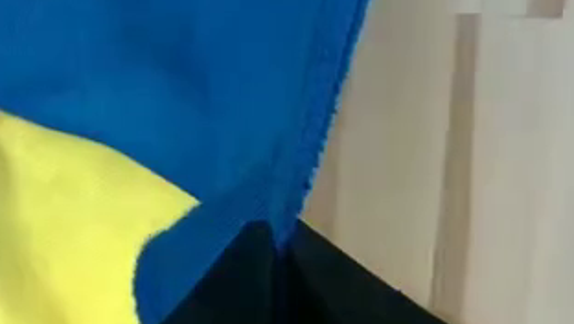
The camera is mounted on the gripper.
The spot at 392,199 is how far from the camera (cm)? The depth of the spot at 392,199 is 25.7 cm.
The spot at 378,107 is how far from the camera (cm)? The depth of the spot at 378,107 is 24.8 cm.
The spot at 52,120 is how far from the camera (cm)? The depth of the spot at 52,120 is 21.9 cm.
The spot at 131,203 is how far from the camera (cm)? The depth of the spot at 131,203 is 22.7 cm.
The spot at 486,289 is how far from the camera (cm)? The depth of the spot at 486,289 is 27.2 cm.
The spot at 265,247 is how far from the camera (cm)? The depth of the spot at 265,247 is 9.3 cm.
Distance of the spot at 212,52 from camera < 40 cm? yes
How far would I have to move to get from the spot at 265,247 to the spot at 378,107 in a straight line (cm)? From the spot at 265,247 to the spot at 378,107 it is 16.4 cm.
